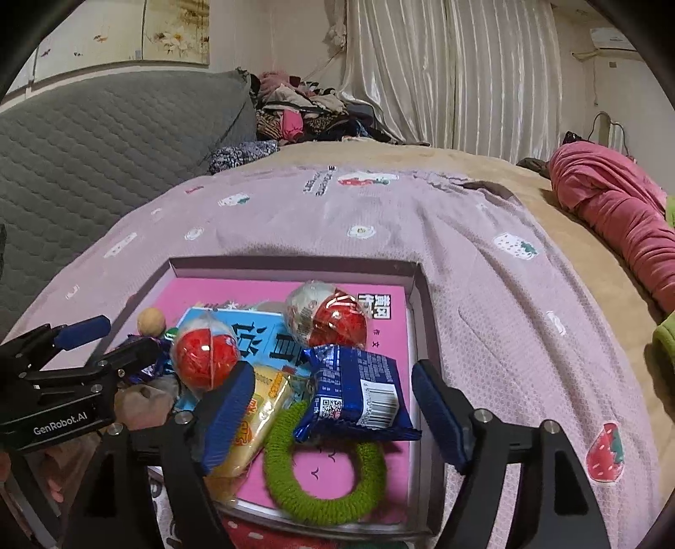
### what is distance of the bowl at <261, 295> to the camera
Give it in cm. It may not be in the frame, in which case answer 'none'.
none

